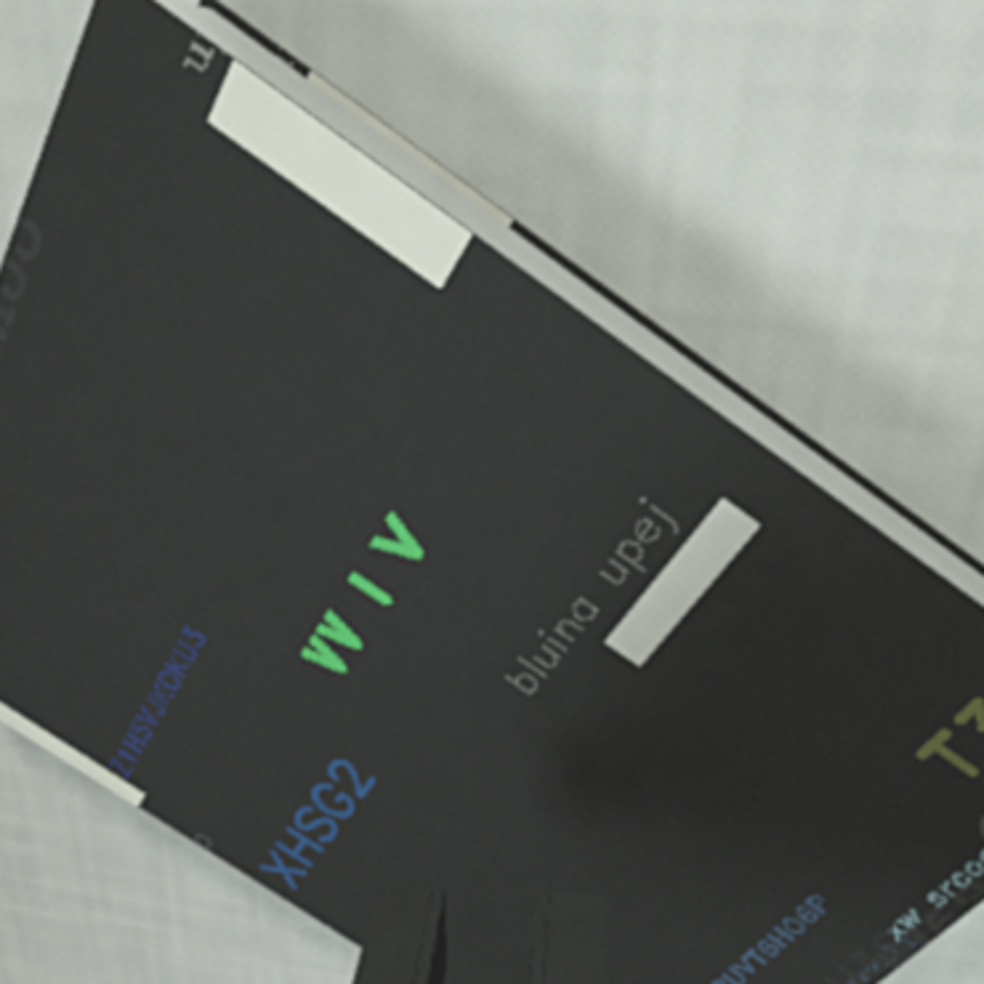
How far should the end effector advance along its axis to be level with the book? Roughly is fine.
It's 1 inch.
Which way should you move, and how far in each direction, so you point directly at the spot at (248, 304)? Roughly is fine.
1 inch left and 3 inches up, then it's aligned.
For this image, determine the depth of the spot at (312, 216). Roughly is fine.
Approximately 5 inches.
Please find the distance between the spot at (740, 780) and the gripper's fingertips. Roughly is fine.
The spot at (740, 780) is 2 inches away.
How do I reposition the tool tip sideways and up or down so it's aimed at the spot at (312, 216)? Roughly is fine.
Shift 1 inch left and 4 inches up.
